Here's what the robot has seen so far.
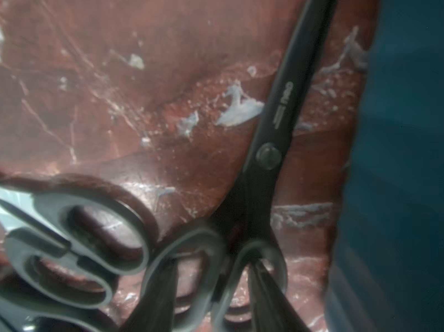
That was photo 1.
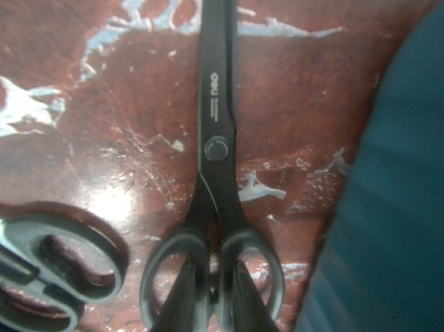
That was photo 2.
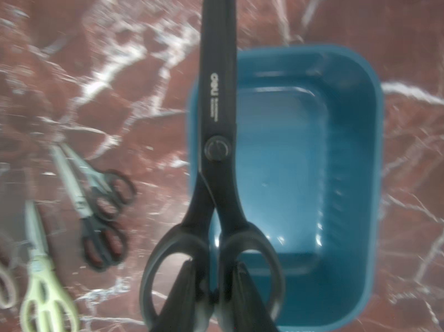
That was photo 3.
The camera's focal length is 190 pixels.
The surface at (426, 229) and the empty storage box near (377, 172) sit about 15.2 cm from each other.
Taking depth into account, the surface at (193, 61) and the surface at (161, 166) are 12.8 cm apart.
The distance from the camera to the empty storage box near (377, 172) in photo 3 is 16.8 cm.
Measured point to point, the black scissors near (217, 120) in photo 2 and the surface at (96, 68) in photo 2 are 4.4 cm apart.
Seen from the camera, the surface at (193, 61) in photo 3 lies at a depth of 22.3 cm.
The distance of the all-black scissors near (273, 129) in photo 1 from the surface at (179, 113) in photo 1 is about 3.6 cm.
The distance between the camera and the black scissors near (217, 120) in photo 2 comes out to 7.1 cm.
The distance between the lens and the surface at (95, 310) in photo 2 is 9.6 cm.
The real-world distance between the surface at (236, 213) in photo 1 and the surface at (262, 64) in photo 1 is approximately 5.6 cm.
